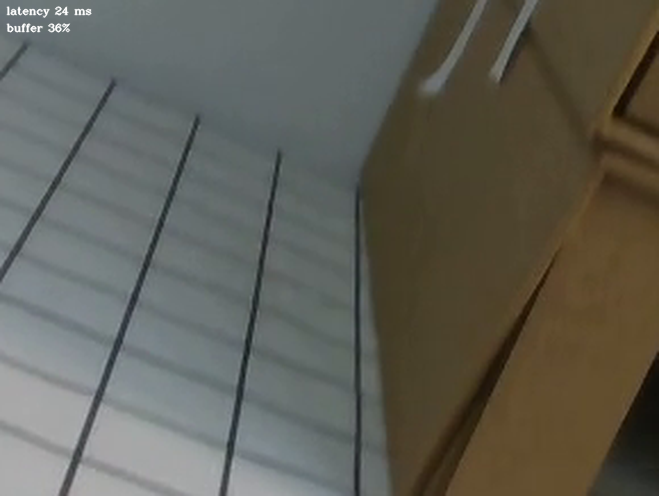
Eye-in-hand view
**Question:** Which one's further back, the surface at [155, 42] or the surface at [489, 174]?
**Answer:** The surface at [155, 42], I'd say.

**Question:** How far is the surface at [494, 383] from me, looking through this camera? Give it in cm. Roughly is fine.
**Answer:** The depth is 44 centimeters.

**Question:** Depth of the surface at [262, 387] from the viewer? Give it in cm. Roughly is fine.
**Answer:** It's 51 centimeters away.

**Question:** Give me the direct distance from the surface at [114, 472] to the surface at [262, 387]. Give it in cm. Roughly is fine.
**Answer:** I get 10 centimeters.

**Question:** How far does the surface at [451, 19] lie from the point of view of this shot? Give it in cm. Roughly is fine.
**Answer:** Looks like 67 centimeters.

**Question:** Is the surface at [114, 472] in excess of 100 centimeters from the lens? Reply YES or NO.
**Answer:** NO

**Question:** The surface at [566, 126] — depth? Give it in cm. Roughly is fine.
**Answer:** Around 45 centimeters.

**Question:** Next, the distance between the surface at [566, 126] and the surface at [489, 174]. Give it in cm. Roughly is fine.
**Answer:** It's about 7 centimeters.

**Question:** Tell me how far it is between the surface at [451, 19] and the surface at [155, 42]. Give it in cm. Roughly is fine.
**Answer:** Around 16 centimeters, point to point.

